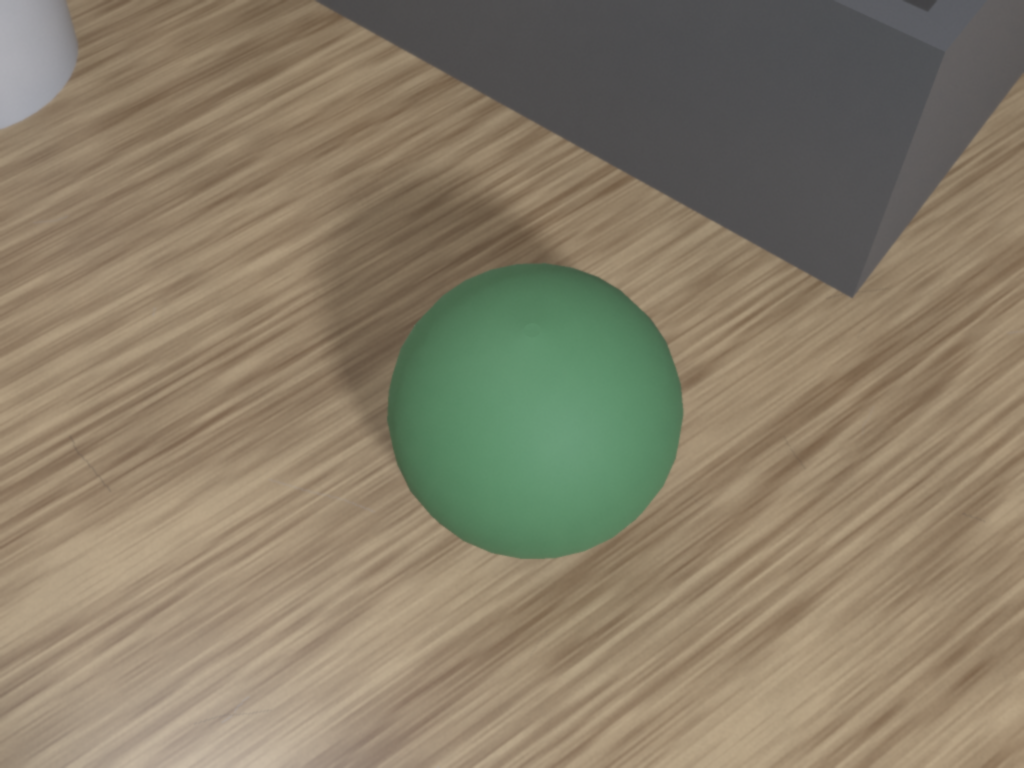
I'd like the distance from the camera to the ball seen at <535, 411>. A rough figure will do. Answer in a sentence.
In camera coordinates, the ball seen at <535, 411> has a depth of 200 mm.

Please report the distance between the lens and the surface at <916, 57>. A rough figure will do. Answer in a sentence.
In this image, the depth of the surface at <916, 57> is roughly 213 mm.

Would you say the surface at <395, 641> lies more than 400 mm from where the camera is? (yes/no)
no

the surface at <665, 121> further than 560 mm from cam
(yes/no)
no

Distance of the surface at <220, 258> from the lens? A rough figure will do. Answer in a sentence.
From where the picture was taken, the surface at <220, 258> is about 285 mm away.

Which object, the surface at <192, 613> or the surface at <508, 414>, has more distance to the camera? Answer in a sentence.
Seen from the camera, of the surface at <192, 613> and the surface at <508, 414> the further one is the surface at <192, 613>.

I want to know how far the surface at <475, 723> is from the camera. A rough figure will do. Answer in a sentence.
Measured from the camera, the surface at <475, 723> is 226 mm away.

